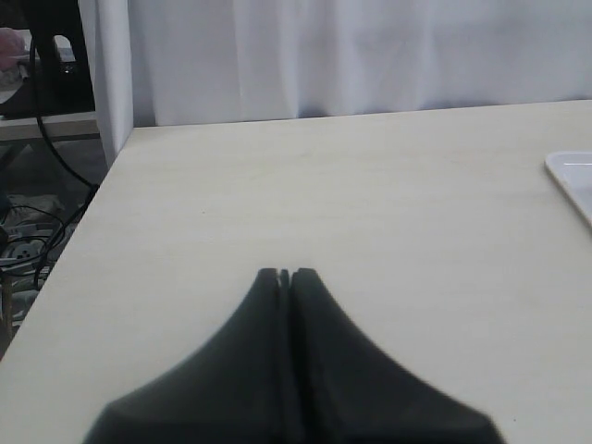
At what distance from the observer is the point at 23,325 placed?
14.26 inches

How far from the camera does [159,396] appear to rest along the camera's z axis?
0.059m

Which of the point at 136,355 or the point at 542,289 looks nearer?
the point at 136,355

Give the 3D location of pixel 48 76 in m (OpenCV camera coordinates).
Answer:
(-0.399, -0.203, 0.748)

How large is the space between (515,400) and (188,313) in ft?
0.784

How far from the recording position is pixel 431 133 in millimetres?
619

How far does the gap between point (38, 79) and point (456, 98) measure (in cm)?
68.0

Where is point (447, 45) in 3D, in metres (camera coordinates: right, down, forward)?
(0.218, -0.221, 0.653)

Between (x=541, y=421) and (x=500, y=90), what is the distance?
53.5 cm

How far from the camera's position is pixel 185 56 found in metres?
0.623

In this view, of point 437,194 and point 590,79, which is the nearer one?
point 437,194

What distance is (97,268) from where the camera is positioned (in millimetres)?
415

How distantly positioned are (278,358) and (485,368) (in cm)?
28.5

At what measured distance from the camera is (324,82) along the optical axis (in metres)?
0.660

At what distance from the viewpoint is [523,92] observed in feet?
2.275

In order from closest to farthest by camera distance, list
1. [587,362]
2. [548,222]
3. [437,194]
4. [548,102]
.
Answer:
[587,362] < [548,222] < [437,194] < [548,102]

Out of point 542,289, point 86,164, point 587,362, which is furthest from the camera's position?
point 86,164

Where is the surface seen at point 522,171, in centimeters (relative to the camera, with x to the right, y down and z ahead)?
(26.1, -3.4, 52.6)

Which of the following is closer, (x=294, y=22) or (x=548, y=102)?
(x=294, y=22)

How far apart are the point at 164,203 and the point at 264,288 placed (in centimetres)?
41.9

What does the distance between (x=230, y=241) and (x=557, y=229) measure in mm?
309

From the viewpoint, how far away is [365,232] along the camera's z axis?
1.450 feet

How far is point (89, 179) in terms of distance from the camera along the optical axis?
0.805m
